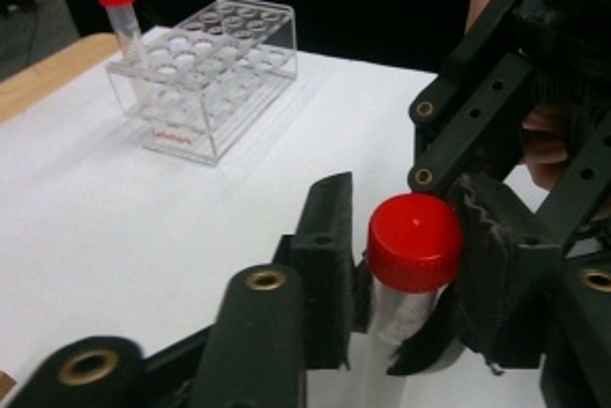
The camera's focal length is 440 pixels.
Could you tell me the width of the red cap at pixel (414, 231)?
1.9 centimetres
